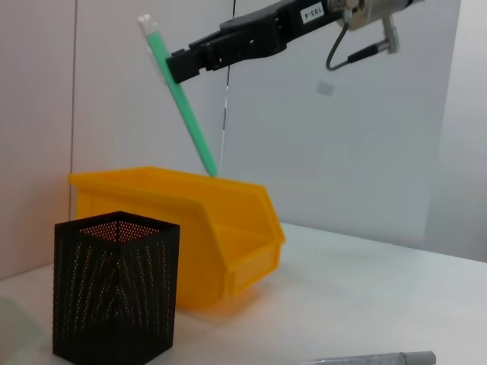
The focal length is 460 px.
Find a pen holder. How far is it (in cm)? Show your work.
Position in the image: (116, 258)
Endpoints: (54, 287), (175, 290)
Apparent size = √((175 - 54)² + (290 - 287)²) = 121 px
Actual size ≈ 9.4 cm
Distance = focal length × actual size / apparent size = 460 × 9.4 / 121 = 35.7 cm
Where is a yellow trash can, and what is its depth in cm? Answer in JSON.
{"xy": [232, 236], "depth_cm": 56.9}
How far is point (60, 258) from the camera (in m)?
0.359
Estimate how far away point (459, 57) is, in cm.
138.5
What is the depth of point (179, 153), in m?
0.794
